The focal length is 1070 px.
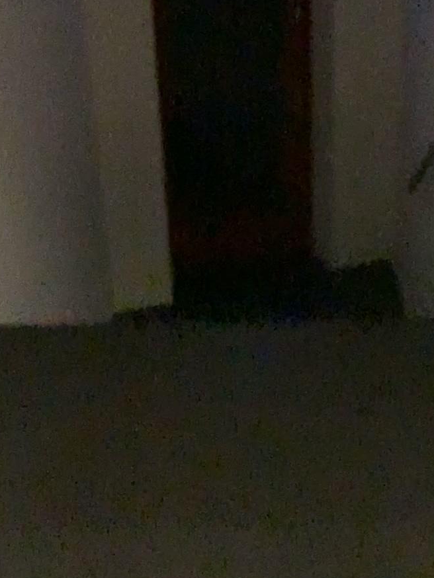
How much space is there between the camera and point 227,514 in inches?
84.3

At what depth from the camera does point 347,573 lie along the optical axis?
6.46ft

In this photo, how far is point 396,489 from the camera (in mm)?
2183

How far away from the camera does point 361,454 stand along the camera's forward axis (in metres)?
2.30

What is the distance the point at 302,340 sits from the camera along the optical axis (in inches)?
108

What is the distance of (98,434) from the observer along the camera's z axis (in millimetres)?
2410

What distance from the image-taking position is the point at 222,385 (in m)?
2.58

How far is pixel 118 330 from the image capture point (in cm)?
289

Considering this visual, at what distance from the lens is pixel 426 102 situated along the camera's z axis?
4901 mm
